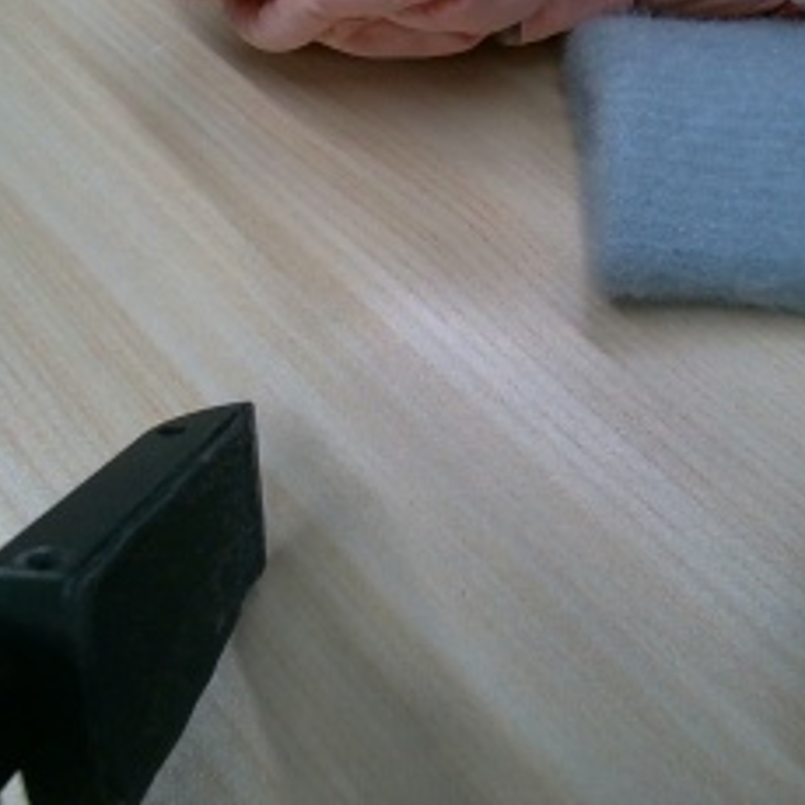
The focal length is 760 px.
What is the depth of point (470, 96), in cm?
14.2
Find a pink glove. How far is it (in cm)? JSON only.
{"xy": [376, 8], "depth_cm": 10.6}
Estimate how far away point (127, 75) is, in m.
0.145
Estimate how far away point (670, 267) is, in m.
0.108
